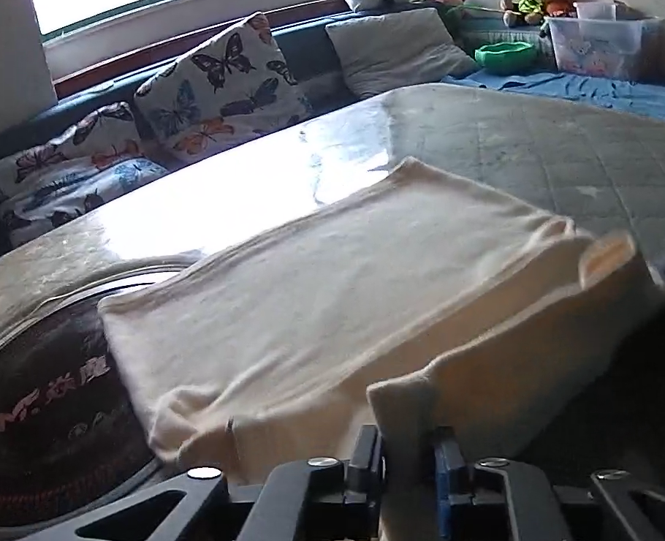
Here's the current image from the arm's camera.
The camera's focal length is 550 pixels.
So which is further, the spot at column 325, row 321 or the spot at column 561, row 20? The spot at column 561, row 20
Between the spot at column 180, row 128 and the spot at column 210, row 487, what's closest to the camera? The spot at column 210, row 487
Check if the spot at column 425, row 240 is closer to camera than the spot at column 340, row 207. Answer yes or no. Yes
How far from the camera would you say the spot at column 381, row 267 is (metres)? Roughly 0.330m
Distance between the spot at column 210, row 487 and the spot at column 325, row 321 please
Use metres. Roughly 0.203m
